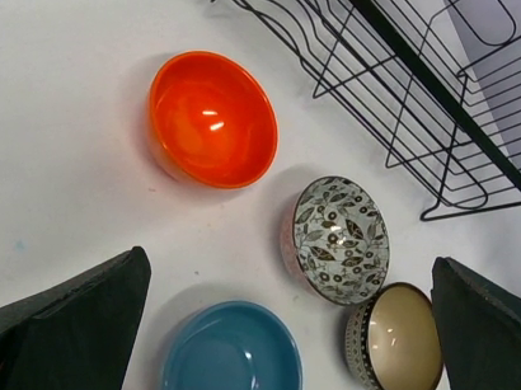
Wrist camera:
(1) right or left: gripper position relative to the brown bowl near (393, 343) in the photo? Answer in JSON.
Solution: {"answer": "left"}
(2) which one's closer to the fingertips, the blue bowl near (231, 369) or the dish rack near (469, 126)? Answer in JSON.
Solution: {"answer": "blue bowl"}
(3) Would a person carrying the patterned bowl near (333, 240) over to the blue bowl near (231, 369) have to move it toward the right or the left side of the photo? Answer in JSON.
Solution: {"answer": "left"}
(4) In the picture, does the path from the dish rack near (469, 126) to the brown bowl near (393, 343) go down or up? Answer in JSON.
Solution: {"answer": "down"}
